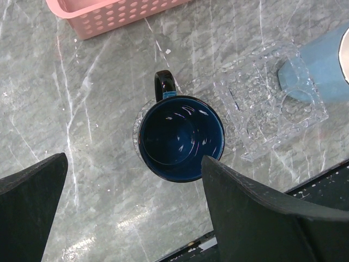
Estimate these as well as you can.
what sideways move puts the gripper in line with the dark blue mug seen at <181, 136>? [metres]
right: 0.057 m

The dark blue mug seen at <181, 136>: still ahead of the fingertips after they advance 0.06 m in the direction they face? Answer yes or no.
yes

